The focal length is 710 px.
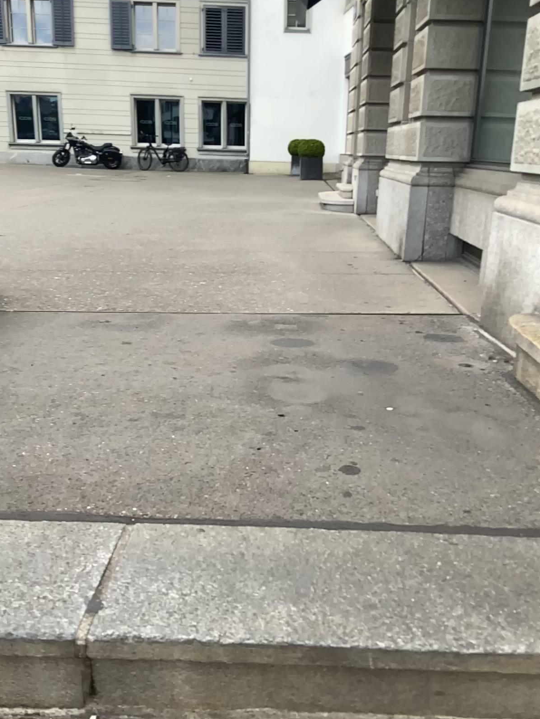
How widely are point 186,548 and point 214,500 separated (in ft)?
0.66

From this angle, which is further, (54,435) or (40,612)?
(54,435)

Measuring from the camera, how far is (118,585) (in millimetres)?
1192

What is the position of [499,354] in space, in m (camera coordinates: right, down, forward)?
(0.90, -0.02, 2.78)

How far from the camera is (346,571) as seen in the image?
4.08ft

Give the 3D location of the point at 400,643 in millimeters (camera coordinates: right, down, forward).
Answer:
(199, 431, 1072)

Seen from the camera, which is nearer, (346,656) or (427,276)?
(346,656)

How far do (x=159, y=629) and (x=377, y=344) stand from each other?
80.5 inches

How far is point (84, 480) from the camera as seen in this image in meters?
1.57

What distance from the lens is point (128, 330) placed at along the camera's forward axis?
325 centimetres

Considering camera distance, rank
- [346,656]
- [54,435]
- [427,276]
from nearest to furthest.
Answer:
1. [346,656]
2. [54,435]
3. [427,276]

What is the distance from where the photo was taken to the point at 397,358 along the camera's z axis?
2754 millimetres

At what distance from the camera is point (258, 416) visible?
6.69 feet

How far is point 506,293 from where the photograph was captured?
8.97 feet

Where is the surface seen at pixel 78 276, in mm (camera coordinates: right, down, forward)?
(-1297, -560, 4866)

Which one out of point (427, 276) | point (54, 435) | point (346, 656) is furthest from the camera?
point (427, 276)

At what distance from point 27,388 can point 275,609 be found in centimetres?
141

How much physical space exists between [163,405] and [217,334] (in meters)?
1.08

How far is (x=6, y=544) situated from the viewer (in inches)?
51.1

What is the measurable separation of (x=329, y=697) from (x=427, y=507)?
1.63 feet

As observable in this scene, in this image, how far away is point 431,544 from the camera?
4.41ft

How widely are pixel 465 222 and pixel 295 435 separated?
3.26 metres
